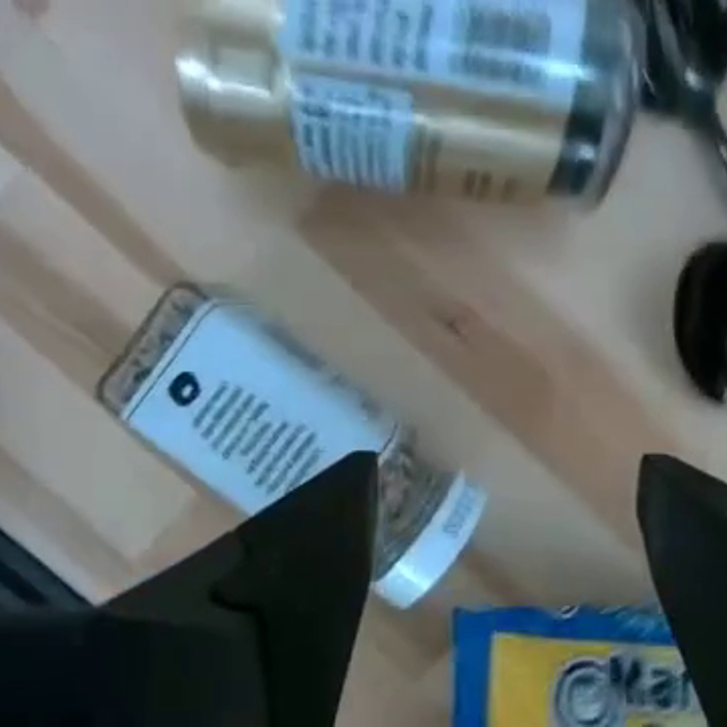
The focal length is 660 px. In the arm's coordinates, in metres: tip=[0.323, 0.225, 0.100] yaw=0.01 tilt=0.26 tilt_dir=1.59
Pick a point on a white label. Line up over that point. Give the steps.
White label: pixel (271, 437)
Going straight down, the gripper lands at: (480, 390)
Error right in the image ≈ -0.059 m
Error up in the image ≈ -0.007 m
Image right, in the arm's axes = (cos(yaw), sin(yaw)) = (cos(0.01), sin(0.01)) = (1.000, 0.010)
Image up, in the arm's axes = (-sin(yaw), cos(yaw)) = (-0.010, 1.000)
Move = error right × image right + error up × image up = -0.059 × (1.000, 0.010) + (-0.007) × (-0.010, 1.000) = (-0.059, -0.008) m
Target = tip + move = (0.323, 0.225) + (-0.059, -0.008) = (0.264, 0.217) m
Distance to move = √((-0.059)² + (-0.008)²) = 0.060 m
Lined up to begin with (within 0.02 m)? 0.060 ≥ 0.02, so no
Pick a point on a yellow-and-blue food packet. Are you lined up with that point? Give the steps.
Yellow-and-blue food packet: pixel (596, 683)
Going straight down, the gripper lands at: (480, 390)
Error right in the image ≈ 0.032 m
Error up in the image ≈ -0.081 m
Image right, in the arm's axes = (cos(yaw), sin(yaw)) = (cos(0.01), sin(0.01)) = (1.000, 0.010)
Image up, in the arm's axes = (-sin(yaw), cos(yaw)) = (-0.010, 1.000)
Move = error right × image right + error up × image up = 0.032 × (1.000, 0.010) + (-0.081) × (-0.010, 1.000) = (0.033, -0.081) m
Target = tip + move = (0.323, 0.225) + (0.033, -0.081) = (0.356, 0.144) m
Distance to move = √(0.033² + (-0.081)²) = 0.087 m
Lined up (within 0.02 m)? 0.087 ≥ 0.02, so no
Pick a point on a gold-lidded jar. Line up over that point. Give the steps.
Gold-lidded jar: pixel (433, 85)
Going straight down, the gripper lands at: (480, 390)
Error right in the image ≈ -0.014 m
Error up in the image ≈ 0.080 m
Image right, in the arm's axes = (cos(yaw), sin(yaw)) = (cos(0.01), sin(0.01)) = (1.000, 0.010)
Image up, in the arm's axes = (-sin(yaw), cos(yaw)) = (-0.010, 1.000)
Move = error right × image right + error up × image up = -0.014 × (1.000, 0.010) + 0.080 × (-0.010, 1.000) = (-0.015, 0.080) m
Target = tip + move = (0.323, 0.225) + (-0.015, 0.080) = (0.308, 0.305) m
Distance to move = √((-0.015)² + 0.080²) = 0.081 m
Lined up to begin with (within 0.02 m)? 0.081 ≥ 0.02, so no
